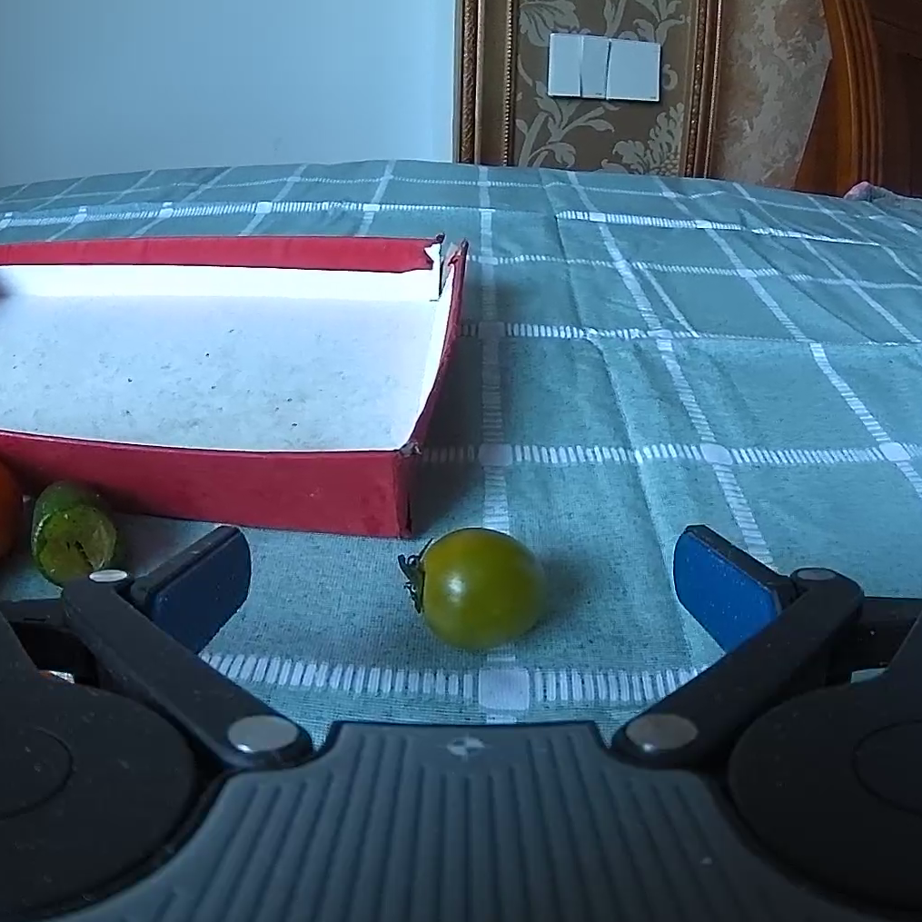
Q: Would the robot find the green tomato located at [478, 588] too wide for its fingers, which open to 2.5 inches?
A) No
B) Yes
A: A
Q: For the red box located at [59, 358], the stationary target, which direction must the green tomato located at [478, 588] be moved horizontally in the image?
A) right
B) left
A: B
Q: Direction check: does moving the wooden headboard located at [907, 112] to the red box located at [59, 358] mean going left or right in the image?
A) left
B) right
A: A
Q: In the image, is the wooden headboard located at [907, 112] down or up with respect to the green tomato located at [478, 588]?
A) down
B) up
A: B
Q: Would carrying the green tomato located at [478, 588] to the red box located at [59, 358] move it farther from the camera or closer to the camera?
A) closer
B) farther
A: B
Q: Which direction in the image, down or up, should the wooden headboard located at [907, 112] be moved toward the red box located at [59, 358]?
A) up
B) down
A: B
